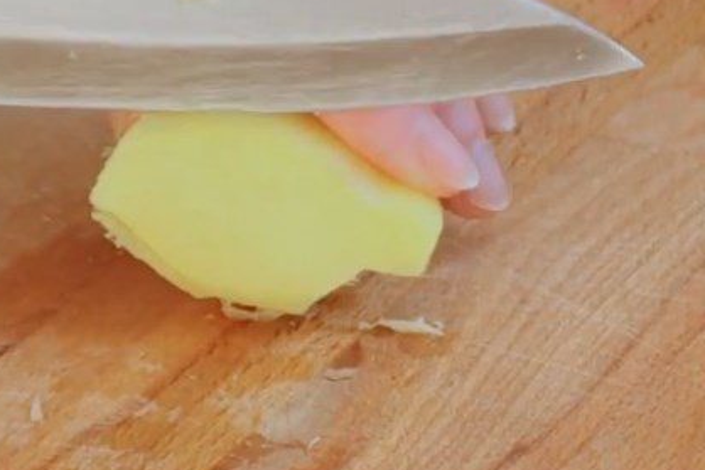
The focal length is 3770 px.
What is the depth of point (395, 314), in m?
0.663
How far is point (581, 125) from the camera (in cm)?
70.4
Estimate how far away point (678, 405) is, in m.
0.632
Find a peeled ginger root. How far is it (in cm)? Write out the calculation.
Position in the image: (257, 208)
Endpoints: (98, 181), (435, 238)
Span in the image = sqrt((435 - 98)^2 + (238 - 181)^2) = 342 px
Actual span ≈ 5.9 cm
Depth = focal length * actual span / span in the image = 3770 * 5.9 / 342 = 65.0 cm
